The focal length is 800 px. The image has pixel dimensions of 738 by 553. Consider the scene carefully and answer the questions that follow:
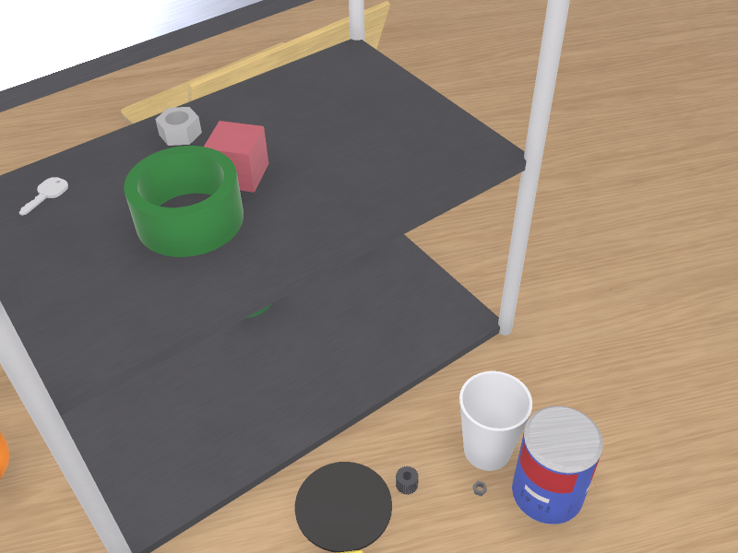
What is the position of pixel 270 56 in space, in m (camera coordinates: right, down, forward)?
(-0.133, -0.297, 1.076)

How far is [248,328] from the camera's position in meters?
0.983

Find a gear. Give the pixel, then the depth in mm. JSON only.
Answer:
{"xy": [407, 480], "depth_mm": 827}

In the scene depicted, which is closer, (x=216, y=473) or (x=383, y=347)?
(x=216, y=473)

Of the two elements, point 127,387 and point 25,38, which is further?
point 127,387

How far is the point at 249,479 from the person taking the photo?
839 millimetres

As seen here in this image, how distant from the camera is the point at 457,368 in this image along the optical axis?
37.42 inches

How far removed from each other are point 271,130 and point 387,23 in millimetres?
774

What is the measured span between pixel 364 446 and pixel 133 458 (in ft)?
0.822

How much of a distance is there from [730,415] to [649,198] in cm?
37.4

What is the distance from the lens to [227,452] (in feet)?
2.829

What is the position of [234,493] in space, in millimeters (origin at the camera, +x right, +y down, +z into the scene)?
(-140, 226, 829)

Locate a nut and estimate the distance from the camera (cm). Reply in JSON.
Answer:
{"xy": [178, 125], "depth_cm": 81.0}

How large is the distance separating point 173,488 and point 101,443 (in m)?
0.105

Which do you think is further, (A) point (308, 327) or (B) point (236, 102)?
(A) point (308, 327)

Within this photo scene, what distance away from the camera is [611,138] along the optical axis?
1.259 meters

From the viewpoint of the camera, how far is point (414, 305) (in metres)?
1.005

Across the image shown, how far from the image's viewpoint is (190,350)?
0.960m

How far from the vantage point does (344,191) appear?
2.513 ft
